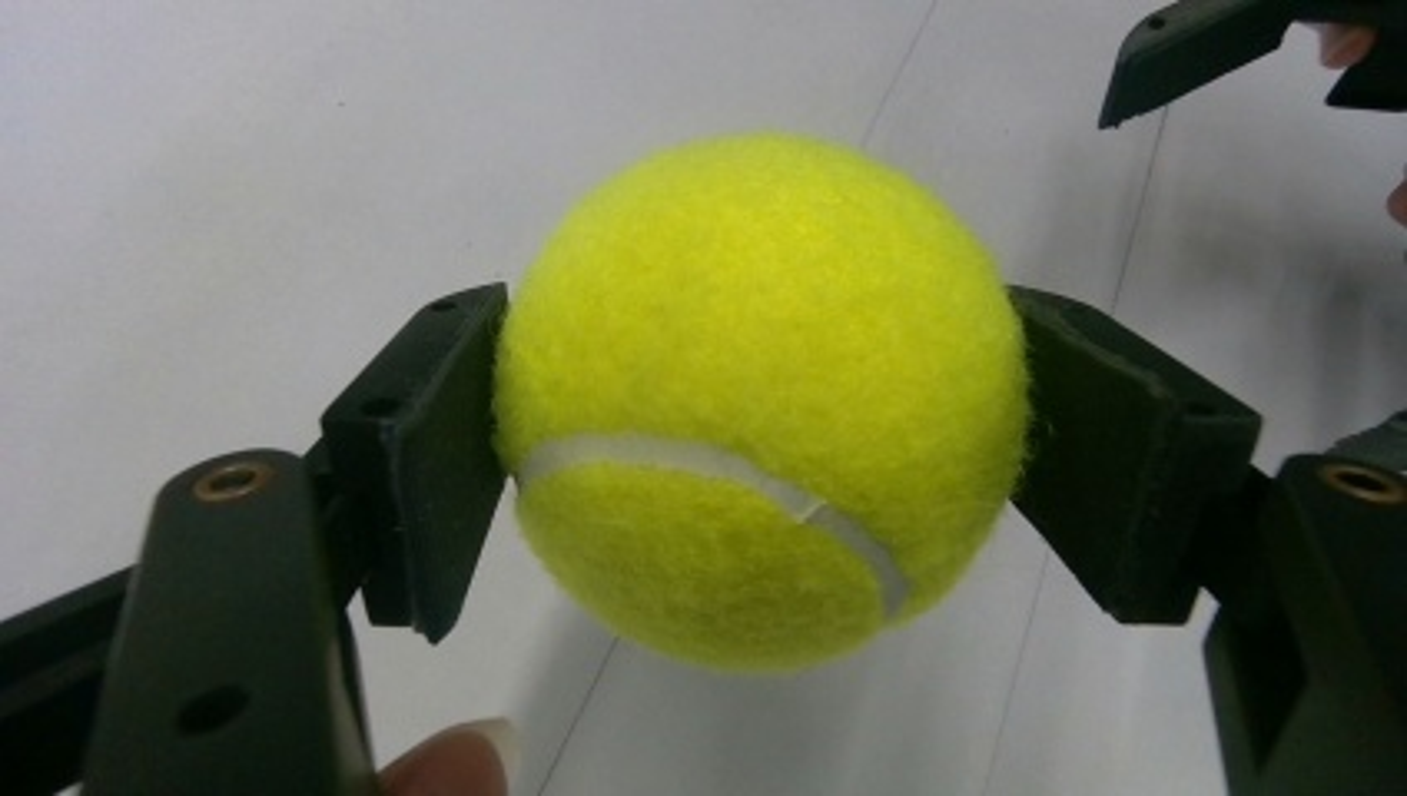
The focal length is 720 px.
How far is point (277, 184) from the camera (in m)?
0.190
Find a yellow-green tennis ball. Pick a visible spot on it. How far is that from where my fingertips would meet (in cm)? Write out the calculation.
Where the fingertips would meet: pixel (735, 367), depth: about 10.8 cm
Yellow-green tennis ball: pixel (758, 389), depth: about 5.9 cm
Forward = object depth - fingertip depth = 5.9 - 10.8 = -4.9 cm
Right of the fingertips: about 0.0 cm
Down from the fingertips: about 0.4 cm
Total distance = sqrt(forward^2 + right^2 + down^2) = sqrt((-4.9)^2 + 0.0^2 + 0.4^2) = 4.9 cm
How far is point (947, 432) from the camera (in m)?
0.064
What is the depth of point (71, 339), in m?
0.165
